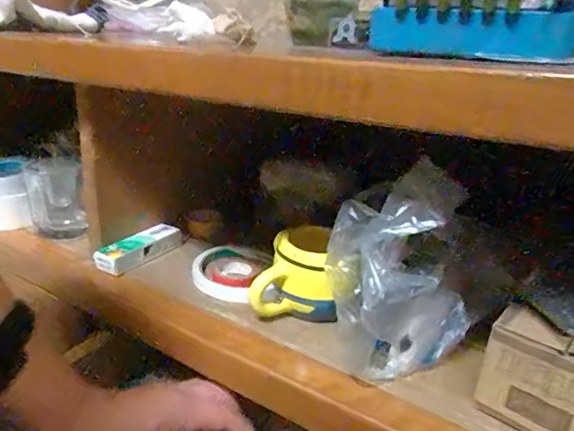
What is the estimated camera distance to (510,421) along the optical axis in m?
0.304

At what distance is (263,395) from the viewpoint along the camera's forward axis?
35.0 centimetres

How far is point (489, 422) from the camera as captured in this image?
1.011ft

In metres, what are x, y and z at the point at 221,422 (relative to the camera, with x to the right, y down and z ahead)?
(-0.050, 0.157, 0.366)

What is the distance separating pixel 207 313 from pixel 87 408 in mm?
117

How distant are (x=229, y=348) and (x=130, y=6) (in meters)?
0.755

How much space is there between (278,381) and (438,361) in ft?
0.380

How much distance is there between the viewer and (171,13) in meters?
0.446

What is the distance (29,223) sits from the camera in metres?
0.544

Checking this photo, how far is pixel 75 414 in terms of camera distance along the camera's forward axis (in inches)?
14.52

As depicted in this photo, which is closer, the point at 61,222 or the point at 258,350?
the point at 258,350

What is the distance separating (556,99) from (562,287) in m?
0.122

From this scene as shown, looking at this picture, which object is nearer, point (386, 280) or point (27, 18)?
point (386, 280)

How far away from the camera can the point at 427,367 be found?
0.352 m

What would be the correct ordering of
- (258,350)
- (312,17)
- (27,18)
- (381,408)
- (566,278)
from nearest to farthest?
(566,278) → (381,408) → (258,350) → (312,17) → (27,18)

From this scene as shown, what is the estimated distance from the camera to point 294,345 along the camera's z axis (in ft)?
1.225

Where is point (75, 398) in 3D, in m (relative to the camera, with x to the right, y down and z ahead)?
(-0.165, 0.143, 0.369)

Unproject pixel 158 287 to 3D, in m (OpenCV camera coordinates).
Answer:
(-0.119, 0.067, 0.442)

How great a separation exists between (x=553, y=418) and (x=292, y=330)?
18.2cm

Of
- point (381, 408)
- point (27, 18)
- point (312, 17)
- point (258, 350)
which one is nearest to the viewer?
point (381, 408)

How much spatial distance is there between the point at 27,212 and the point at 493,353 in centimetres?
48.9

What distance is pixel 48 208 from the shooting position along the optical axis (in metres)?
0.524

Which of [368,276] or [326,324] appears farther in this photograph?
[326,324]
